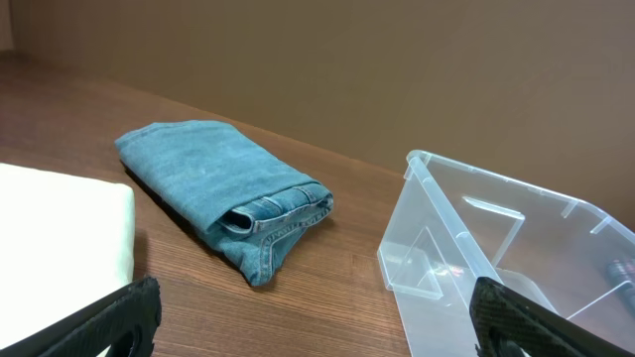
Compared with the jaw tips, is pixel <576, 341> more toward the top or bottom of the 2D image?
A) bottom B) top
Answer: A
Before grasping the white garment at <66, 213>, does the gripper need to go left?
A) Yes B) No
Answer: A
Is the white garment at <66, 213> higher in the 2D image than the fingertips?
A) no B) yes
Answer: B
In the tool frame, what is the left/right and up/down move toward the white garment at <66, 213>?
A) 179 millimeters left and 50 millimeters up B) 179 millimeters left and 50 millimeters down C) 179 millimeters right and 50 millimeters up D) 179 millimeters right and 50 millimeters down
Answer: B
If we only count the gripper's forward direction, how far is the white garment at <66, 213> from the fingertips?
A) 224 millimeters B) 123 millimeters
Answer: B
